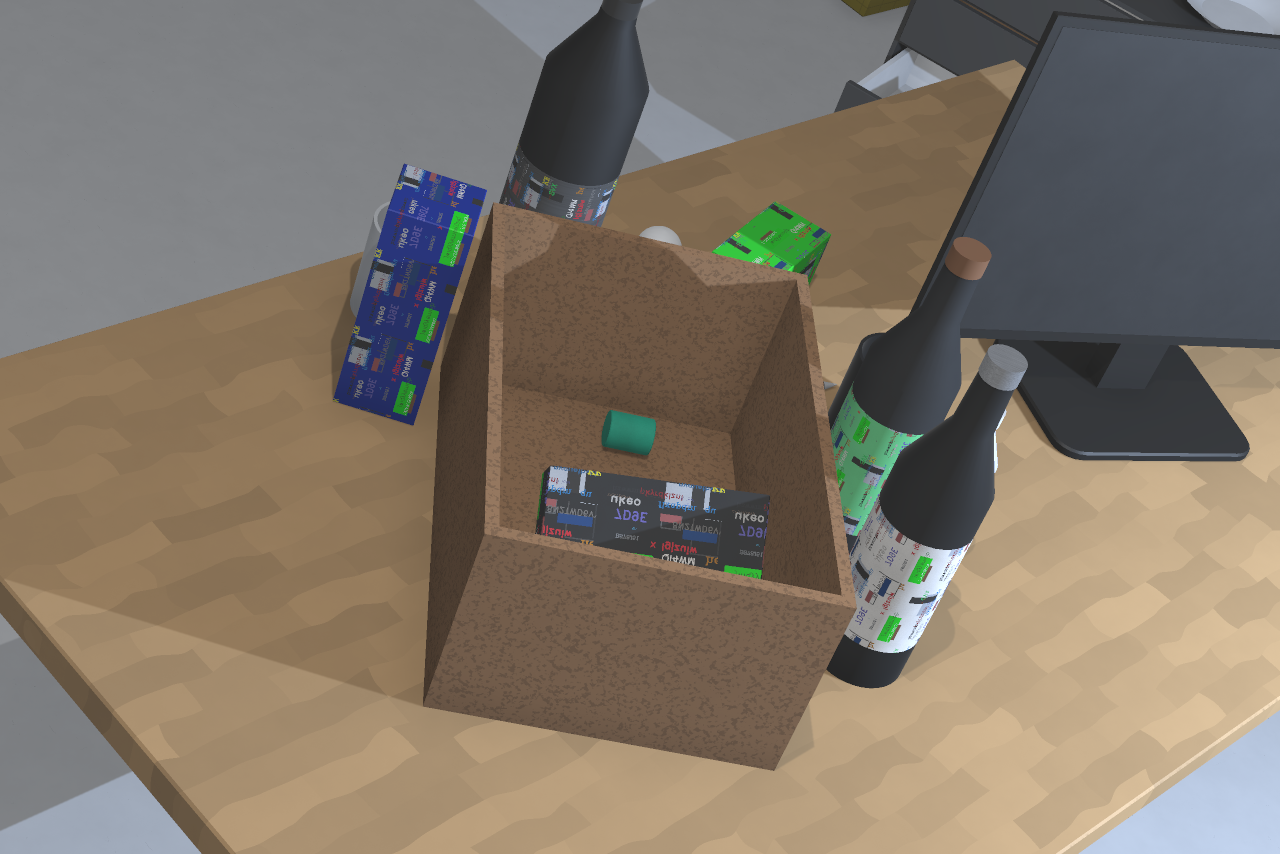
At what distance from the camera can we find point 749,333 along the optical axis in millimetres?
1880

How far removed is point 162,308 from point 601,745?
4.929 feet

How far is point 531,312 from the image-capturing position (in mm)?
1859

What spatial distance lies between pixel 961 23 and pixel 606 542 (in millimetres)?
1901

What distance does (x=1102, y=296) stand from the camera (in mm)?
2055

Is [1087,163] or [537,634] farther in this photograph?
[1087,163]

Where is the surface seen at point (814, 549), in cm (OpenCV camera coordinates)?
(12.5, 8.8, 165.2)

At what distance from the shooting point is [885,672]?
175.8 cm

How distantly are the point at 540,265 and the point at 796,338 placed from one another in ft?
0.690

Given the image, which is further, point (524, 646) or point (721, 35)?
point (721, 35)

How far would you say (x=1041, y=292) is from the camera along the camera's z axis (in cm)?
202.6

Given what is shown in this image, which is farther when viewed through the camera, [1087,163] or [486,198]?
[486,198]

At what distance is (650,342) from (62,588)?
0.529 metres

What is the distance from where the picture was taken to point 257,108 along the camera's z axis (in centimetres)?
337.3

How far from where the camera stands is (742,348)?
6.199ft

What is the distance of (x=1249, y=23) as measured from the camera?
3281 mm

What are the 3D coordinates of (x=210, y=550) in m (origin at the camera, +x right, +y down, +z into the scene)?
(-0.309, 0.089, 1.666)

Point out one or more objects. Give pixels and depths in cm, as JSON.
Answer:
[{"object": "monitor", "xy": [1130, 231], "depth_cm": 200.8}, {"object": "box", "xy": [409, 293], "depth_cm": 175.8}]
